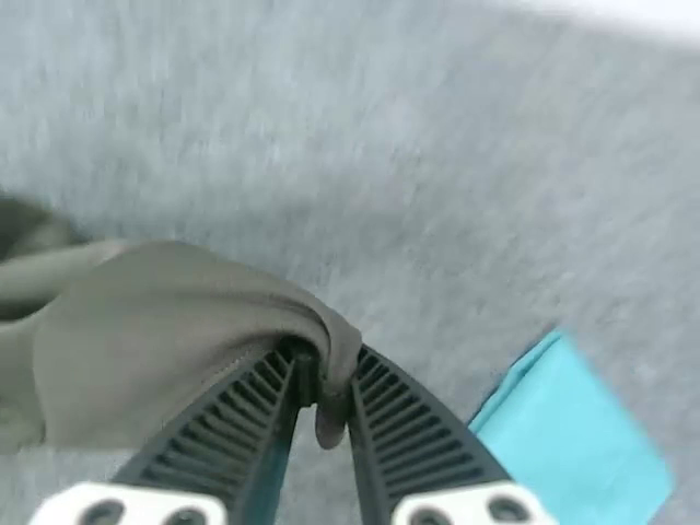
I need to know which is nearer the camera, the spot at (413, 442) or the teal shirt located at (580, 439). spot at (413, 442)
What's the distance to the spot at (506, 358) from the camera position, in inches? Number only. 14.2
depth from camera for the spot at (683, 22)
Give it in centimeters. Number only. 45.1
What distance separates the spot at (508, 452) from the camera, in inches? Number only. 13.0
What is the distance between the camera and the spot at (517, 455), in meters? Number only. 0.331
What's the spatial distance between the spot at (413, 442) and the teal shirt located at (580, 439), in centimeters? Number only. 30.2
